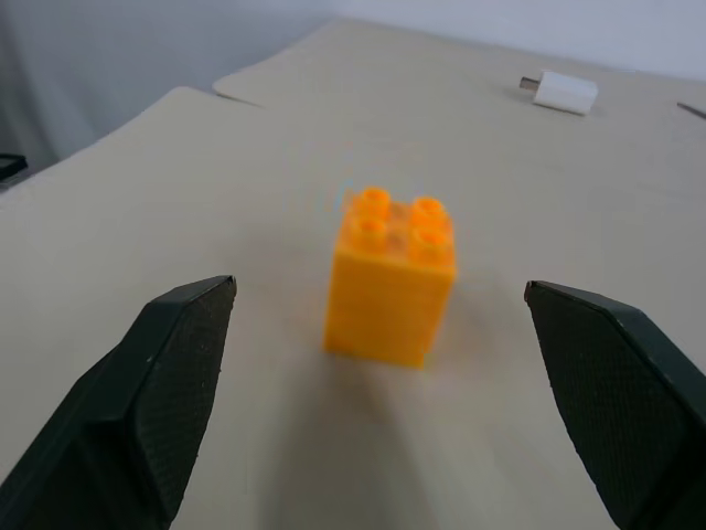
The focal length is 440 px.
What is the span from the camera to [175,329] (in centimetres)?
6.9

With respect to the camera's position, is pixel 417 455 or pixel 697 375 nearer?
pixel 697 375

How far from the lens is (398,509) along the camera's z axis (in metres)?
0.100

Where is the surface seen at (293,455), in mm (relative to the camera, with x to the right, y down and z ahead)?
(-14, 46, 106)

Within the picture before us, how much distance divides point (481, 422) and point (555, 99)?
34.0 centimetres

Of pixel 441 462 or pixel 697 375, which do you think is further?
pixel 441 462

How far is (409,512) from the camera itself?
0.099m

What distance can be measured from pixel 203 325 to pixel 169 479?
0.026 metres

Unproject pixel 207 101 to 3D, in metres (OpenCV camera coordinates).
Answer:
(-0.096, -0.109, 0.285)

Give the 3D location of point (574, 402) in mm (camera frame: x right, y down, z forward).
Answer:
(41, 25, 81)

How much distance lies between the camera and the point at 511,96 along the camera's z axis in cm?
38.4

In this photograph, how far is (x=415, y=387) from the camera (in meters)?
0.125

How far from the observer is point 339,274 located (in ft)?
0.402

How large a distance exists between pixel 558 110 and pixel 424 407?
1.120 ft

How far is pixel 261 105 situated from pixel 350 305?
8.17 inches

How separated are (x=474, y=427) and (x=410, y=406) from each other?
0.058 ft

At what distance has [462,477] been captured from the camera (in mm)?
104

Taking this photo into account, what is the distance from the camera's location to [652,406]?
63 mm

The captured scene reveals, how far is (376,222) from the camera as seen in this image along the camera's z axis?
0.423ft

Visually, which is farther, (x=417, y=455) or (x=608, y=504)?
(x=417, y=455)

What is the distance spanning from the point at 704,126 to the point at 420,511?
1.515ft
